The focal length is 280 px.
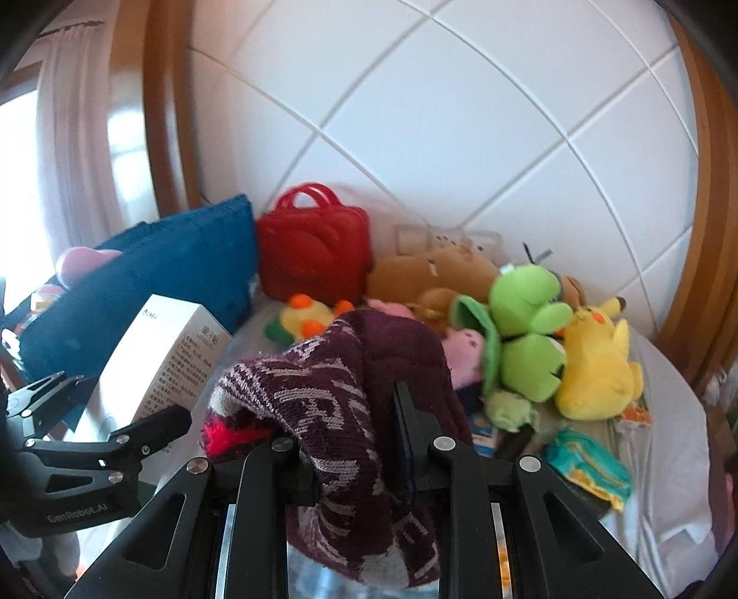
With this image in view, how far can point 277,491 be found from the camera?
0.06m

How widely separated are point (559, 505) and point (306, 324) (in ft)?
1.54

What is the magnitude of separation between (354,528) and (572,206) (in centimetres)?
74.0

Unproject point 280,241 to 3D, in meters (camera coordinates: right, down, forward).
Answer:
(-0.194, -0.173, 0.633)

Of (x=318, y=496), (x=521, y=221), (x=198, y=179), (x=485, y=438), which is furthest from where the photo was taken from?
(x=198, y=179)

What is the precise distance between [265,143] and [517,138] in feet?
2.12

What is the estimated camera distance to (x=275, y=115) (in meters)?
0.60

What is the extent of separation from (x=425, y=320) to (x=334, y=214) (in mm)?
316

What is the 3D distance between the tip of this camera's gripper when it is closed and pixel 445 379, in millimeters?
43

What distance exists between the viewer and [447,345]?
1.185 ft

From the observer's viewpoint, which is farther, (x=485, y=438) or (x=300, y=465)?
(x=485, y=438)

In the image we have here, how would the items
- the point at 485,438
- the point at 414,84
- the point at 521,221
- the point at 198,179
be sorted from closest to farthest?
1. the point at 485,438
2. the point at 414,84
3. the point at 521,221
4. the point at 198,179

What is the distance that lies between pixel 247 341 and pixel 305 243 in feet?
0.84

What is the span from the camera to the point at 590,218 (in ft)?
1.64

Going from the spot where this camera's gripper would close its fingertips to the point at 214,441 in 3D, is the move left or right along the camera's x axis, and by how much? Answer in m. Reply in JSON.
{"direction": "left", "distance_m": 0.060}

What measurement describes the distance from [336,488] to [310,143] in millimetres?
754

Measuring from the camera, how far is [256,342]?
1.949 feet

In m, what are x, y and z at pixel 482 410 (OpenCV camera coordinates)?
(0.179, 0.144, 0.386)

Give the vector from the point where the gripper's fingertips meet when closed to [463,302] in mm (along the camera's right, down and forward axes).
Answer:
(142, -54, 259)

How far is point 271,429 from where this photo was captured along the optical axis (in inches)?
3.67

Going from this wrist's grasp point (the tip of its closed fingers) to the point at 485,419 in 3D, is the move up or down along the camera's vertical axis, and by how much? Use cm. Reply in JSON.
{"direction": "down", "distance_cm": 11.8}

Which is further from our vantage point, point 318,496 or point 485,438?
point 485,438

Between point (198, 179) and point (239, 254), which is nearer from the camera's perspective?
point (239, 254)

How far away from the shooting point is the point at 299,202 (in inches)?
26.33

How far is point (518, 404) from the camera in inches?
12.85

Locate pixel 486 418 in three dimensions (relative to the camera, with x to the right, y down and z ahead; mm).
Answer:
(183, 153, 374)

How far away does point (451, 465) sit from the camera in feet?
0.22
